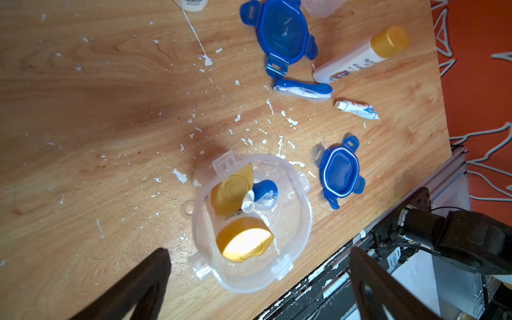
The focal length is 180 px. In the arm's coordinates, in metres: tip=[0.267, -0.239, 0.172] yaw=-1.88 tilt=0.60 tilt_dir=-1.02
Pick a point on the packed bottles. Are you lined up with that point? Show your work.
Packed bottles: pixel (243, 243)
Where the gripper would land if lowered vertically: (240, 231)
Offset right in the picture ≈ 0.003 m
Offset up in the picture ≈ -0.009 m
Picture right, in the arm's axes = (cos(yaw), sin(yaw)) = (cos(-1.88), sin(-1.88)) = (-0.304, -0.953)
Picture up, in the arm's axes = (-sin(yaw), cos(yaw)) = (0.953, -0.304)
Move = offset right · picture right + offset up · picture up = 0.003 · (-0.304, -0.953) + (-0.009) · (0.953, -0.304) = (-0.009, 0.000) m
Goal = tip + move = (0.267, -0.239) + (-0.009, 0.000) = (0.258, -0.239) m
Length of the move = √((-0.009)² + 0.000²) = 0.009 m
Lined up (within 0.02 m)? 0.009 < 0.02, so yes
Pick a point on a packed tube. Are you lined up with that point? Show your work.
Packed tube: pixel (248, 206)
Where the gripper would land if lowered vertically: (240, 231)
Offset right in the picture ≈ 0.009 m
Offset up in the picture ≈ 0.013 m
Picture right, in the arm's axes = (cos(yaw), sin(yaw)) = (cos(-1.88), sin(-1.88)) = (-0.304, -0.953)
Picture up, in the arm's axes = (-sin(yaw), cos(yaw)) = (0.953, -0.304)
Move = offset right · picture right + offset up · picture up = 0.009 · (-0.304, -0.953) + 0.013 · (0.953, -0.304) = (0.010, -0.013) m
Goal = tip + move = (0.267, -0.239) + (0.010, -0.013) = (0.277, -0.252) m
Length of the move = √(0.010² + (-0.013)²) = 0.016 m
Lined up (within 0.02 m)? 0.016 < 0.02, so yes
